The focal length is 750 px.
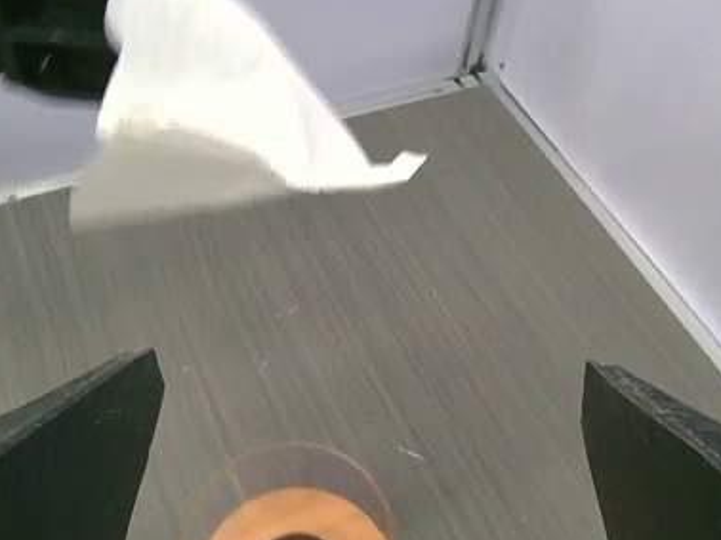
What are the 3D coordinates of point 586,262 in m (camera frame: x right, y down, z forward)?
(0.248, -0.008, 0.812)

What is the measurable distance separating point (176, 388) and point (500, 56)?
61.6 cm

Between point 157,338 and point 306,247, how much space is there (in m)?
0.182

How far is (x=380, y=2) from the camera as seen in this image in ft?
2.991

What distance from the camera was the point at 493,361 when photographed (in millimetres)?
725

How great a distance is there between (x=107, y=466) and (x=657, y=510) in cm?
8.8

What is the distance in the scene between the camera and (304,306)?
75.0 centimetres

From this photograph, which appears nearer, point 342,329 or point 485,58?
point 342,329

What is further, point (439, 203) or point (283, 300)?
point (439, 203)

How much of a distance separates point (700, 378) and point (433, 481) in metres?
0.297

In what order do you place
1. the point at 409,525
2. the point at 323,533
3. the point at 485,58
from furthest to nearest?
the point at 485,58
the point at 409,525
the point at 323,533

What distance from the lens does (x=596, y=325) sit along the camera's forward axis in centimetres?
76.0

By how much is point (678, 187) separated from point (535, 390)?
265 millimetres

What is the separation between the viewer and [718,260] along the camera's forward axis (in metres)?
0.741

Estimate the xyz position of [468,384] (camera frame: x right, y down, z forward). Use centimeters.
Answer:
(10.3, 10.9, 70.8)

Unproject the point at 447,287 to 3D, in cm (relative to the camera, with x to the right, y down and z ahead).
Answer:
(9.1, 1.8, 77.8)

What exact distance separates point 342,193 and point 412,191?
8.1 centimetres

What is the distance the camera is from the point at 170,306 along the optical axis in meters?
0.739

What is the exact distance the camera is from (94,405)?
0.120 meters

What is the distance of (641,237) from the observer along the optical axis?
0.836 meters

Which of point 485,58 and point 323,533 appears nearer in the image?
point 323,533

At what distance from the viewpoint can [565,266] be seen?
31.72 inches

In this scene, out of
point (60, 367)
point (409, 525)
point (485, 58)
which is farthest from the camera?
point (485, 58)
